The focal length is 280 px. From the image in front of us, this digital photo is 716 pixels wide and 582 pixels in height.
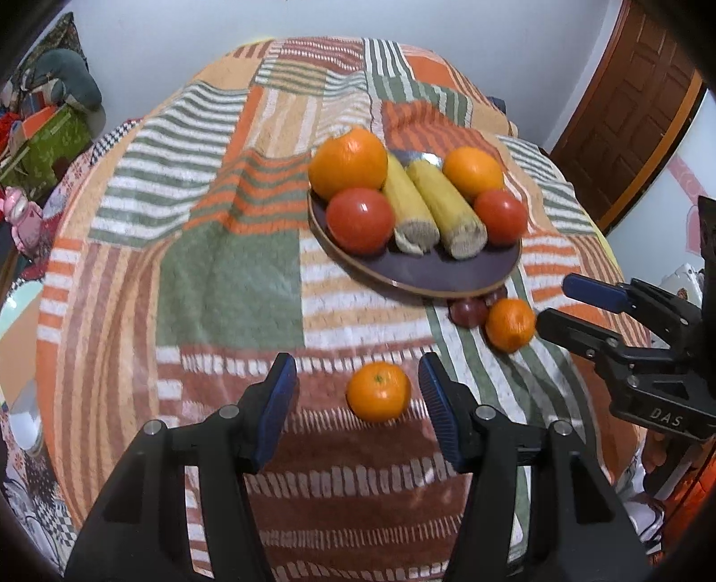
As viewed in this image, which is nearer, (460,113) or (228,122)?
(228,122)

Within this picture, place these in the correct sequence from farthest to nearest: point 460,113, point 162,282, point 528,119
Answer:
1. point 528,119
2. point 460,113
3. point 162,282

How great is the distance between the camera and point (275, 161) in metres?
0.262

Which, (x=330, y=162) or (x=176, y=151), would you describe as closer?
(x=330, y=162)

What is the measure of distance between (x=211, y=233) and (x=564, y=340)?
23.8 cm

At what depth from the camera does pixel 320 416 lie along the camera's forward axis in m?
0.134

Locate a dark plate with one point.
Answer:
(430, 273)

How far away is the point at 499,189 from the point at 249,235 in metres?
0.211

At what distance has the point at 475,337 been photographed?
17.5 centimetres

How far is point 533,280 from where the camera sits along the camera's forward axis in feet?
0.693

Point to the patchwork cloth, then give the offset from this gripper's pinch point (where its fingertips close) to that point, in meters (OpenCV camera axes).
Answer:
[224, 278], offset (-0.092, -0.042, 0.041)

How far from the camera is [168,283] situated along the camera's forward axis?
0.502ft

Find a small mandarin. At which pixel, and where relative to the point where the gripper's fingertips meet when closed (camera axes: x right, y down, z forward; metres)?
(378,392), offset (0.010, 0.016, -0.002)

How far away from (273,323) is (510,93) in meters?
1.945

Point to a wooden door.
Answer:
(627, 121)

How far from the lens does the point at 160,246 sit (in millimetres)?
178

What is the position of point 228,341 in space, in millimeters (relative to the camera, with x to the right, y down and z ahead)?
(-77, 31, 148)

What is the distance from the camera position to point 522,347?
15.8 centimetres

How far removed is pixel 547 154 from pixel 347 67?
6.892 feet

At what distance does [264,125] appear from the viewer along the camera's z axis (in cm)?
29.1

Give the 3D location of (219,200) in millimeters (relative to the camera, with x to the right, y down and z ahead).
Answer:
(-118, -74, 202)
